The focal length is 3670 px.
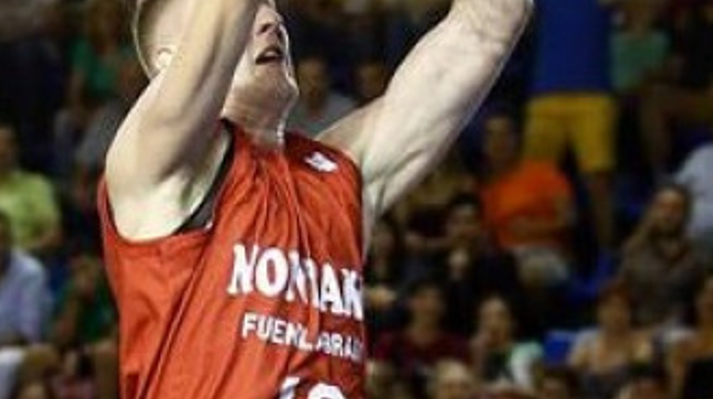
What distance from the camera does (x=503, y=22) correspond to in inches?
239

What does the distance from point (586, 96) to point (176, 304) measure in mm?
9883

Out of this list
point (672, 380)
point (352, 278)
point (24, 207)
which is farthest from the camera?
point (24, 207)

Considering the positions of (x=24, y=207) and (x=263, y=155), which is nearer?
(x=263, y=155)

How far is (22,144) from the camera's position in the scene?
17.5 meters

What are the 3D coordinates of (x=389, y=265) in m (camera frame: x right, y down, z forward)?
(0.13, 0.27, 15.08)

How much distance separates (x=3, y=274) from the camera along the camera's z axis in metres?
15.6

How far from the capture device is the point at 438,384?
44.7 feet

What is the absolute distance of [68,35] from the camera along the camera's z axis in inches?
691

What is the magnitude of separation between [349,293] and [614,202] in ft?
31.7

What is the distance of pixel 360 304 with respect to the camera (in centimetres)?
587

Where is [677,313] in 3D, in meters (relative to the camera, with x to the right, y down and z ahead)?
(1.25, 0.44, 14.29)

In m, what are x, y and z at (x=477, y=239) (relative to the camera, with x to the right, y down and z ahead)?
(0.49, 0.16, 14.76)

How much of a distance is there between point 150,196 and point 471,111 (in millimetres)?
650

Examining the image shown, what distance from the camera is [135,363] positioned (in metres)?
5.80

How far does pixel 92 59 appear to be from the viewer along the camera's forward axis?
679 inches

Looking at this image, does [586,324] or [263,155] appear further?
[586,324]

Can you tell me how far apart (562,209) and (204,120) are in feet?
31.7

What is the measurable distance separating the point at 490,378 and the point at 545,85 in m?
1.90

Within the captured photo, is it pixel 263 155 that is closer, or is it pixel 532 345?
pixel 263 155

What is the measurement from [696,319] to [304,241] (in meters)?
8.43

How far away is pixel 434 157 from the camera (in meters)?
6.12

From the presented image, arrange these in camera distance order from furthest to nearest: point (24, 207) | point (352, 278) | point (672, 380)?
point (24, 207), point (672, 380), point (352, 278)
